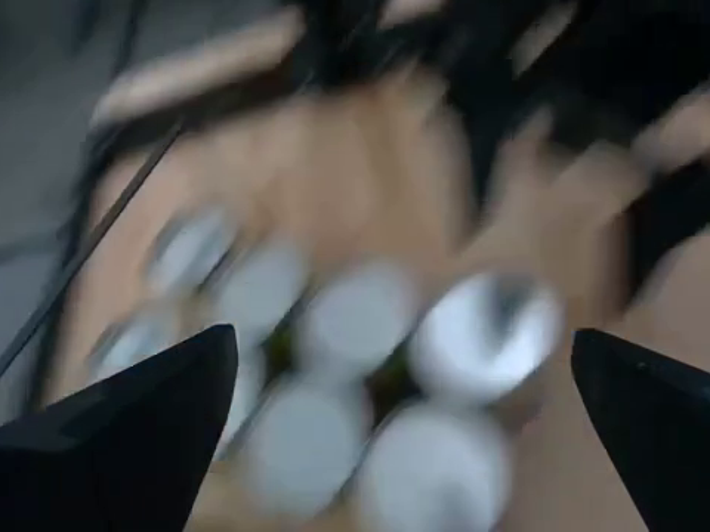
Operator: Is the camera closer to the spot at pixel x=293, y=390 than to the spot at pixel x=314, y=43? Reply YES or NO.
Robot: YES
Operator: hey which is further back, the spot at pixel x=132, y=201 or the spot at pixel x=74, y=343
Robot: spot at pixel x=132, y=201
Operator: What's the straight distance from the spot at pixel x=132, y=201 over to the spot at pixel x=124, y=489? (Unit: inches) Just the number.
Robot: 24.5
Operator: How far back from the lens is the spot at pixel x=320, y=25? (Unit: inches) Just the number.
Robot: 21.8
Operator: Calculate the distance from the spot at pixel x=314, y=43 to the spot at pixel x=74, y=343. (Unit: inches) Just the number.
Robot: 17.0
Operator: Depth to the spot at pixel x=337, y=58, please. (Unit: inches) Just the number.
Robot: 23.2
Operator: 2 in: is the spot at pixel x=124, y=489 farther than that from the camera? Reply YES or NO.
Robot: YES
